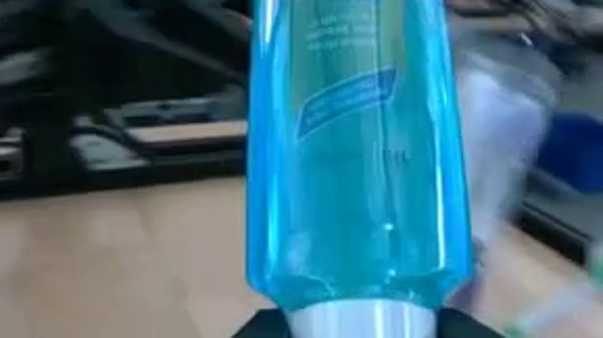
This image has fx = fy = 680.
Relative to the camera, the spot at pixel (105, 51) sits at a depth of 326 mm.
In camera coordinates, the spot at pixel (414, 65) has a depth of 103 mm.
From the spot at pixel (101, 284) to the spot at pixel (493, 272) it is 288 mm.
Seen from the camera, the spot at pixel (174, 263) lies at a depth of 495 mm.
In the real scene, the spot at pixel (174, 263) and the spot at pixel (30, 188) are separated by 186 mm, point to point.
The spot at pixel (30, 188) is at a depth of 595 mm.
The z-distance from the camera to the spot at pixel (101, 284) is 460 mm.
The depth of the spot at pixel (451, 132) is 103 mm.
